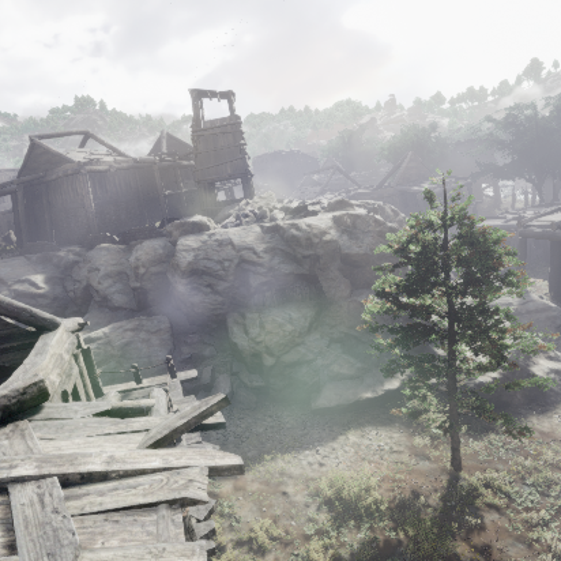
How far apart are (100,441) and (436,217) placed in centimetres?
986

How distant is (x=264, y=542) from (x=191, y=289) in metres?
11.2

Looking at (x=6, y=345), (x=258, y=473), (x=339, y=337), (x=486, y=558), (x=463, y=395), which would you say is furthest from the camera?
(x=339, y=337)

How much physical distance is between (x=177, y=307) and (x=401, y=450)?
38.4 ft

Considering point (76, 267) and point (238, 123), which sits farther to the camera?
point (238, 123)

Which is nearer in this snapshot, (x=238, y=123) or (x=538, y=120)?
(x=238, y=123)

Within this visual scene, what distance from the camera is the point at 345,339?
60.8ft

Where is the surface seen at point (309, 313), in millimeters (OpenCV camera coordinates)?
(1136, 1329, 18791)

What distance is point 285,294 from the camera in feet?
64.6

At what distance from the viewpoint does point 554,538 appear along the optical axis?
36.3 ft

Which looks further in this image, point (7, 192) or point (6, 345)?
point (7, 192)

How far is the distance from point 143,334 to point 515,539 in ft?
47.0

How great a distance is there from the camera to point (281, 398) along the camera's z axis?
57.2 ft

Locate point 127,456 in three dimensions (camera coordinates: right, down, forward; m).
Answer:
(-1.87, 2.12, 5.31)

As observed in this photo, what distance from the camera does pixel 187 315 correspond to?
811 inches

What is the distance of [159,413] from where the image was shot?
6689 millimetres

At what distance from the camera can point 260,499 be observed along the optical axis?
12.7 metres

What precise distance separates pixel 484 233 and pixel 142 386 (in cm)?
1080

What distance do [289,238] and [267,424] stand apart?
788cm

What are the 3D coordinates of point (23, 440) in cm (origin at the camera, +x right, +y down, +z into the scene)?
(-333, 206, 550)

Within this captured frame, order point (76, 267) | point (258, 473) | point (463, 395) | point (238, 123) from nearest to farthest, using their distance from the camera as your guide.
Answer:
point (258, 473) → point (463, 395) → point (76, 267) → point (238, 123)

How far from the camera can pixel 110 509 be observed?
178 inches

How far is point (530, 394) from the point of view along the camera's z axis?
656 inches
